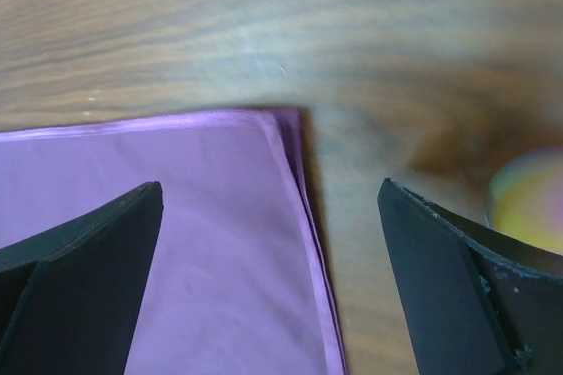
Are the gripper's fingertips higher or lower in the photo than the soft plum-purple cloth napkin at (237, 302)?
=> Higher.
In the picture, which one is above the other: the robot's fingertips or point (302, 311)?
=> The robot's fingertips.
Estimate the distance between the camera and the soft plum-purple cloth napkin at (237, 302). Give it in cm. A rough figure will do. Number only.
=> 24
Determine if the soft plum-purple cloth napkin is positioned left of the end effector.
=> Yes.
